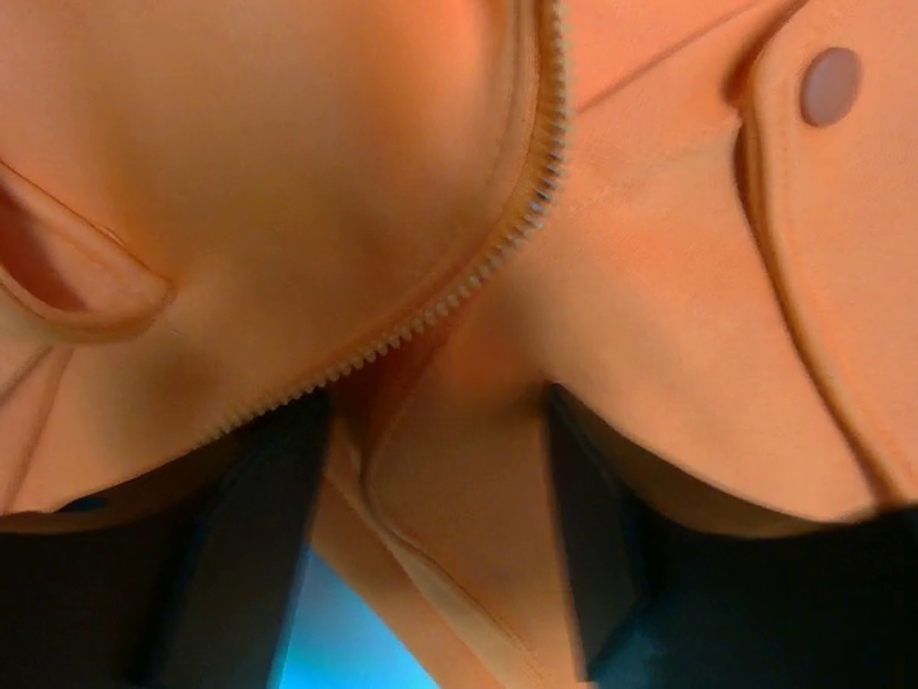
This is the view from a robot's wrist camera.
Suppose this picture is shown in a mirrored, selfie-style preview. Does the jacket @ (267, 179) appear on the left or right side of the pale zipper @ (547, 141)?
Right
Which direction, left or right from the camera's perspective, does the pale zipper @ (547, 141) travel if someone pushes it directly away from the jacket @ (267, 179)?
Right
